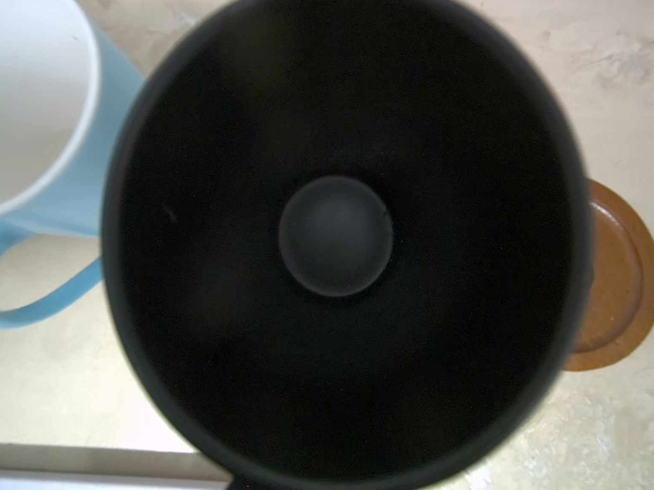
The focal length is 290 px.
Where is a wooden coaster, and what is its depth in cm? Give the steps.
Location: (627, 285)
Endpoints: (609, 365), (629, 205)
Span in pixels = √((629 − 609)² + (365 − 205)²) = 161 px
Actual span ≈ 8.9 cm
Distance = focal length × actual span / span in pixels = 290 × 8.9 / 161 = 16.0 cm
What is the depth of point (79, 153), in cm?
9.1
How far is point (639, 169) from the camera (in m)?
0.183
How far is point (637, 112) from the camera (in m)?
0.188
